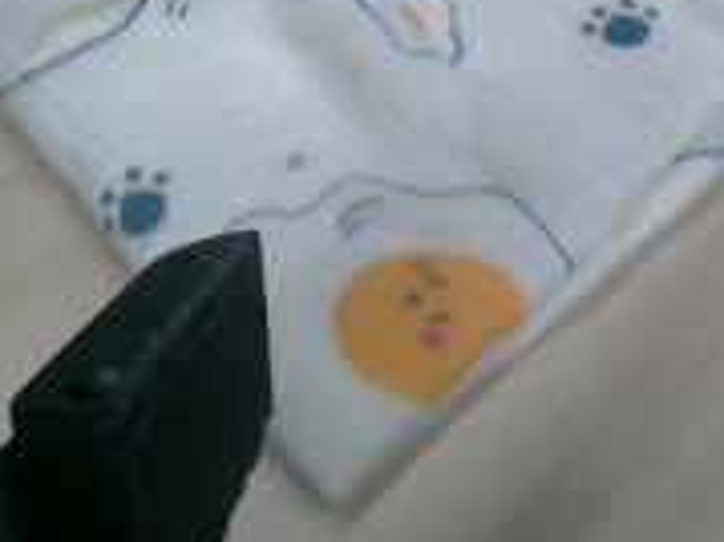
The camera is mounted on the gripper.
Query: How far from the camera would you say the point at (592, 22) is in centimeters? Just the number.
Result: 19.8
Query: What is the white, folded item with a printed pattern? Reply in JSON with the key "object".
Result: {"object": "cloth"}
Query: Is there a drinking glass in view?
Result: No, there isn't.
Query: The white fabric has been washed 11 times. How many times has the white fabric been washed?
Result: The white fabric has been washed 11 times.
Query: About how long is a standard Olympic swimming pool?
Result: A standard Olympic swimming pool is 50 metres long.
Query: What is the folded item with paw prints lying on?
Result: A pale wooden surface
